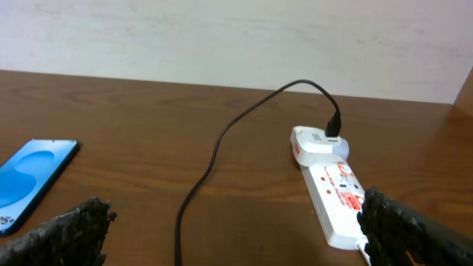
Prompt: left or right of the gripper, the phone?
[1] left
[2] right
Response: 1

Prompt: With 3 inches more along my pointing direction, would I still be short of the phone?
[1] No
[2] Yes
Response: 2

